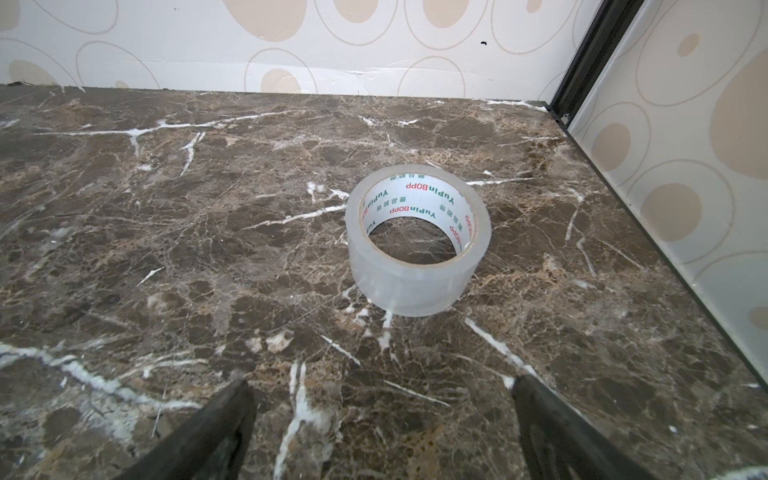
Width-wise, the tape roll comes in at 9.0 centimeters.
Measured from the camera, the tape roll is 20.9 centimeters away.
